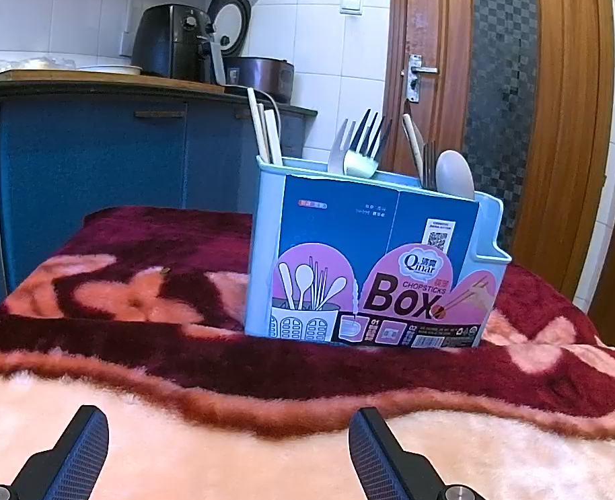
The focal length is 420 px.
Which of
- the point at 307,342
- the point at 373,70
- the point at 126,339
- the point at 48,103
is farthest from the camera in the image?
the point at 373,70

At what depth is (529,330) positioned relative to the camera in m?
0.37

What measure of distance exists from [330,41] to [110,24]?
31.60 inches

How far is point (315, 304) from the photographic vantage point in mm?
262

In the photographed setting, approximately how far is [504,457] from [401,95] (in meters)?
1.43

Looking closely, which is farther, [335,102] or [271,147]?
[335,102]

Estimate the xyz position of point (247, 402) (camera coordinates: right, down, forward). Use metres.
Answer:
(-0.029, 0.076, 0.196)

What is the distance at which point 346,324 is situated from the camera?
269 mm

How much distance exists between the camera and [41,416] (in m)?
0.16

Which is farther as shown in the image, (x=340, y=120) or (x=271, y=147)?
(x=340, y=120)

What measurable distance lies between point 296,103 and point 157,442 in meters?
1.57

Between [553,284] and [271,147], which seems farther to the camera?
[553,284]

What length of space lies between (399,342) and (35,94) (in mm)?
586

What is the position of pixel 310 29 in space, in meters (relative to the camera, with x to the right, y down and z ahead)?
(0.046, -0.873, 1.482)

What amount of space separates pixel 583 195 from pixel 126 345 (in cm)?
157.5

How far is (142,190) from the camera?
78.5cm

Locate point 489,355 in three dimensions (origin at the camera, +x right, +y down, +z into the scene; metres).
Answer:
(0.140, 0.074, 0.285)

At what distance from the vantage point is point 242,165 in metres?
1.17

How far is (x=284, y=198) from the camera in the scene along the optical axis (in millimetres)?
237

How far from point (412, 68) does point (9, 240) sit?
136.7 cm

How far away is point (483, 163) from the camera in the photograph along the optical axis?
1.40 metres

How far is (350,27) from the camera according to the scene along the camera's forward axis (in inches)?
56.54

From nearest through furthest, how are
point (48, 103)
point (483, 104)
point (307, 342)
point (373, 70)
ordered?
point (307, 342)
point (48, 103)
point (483, 104)
point (373, 70)
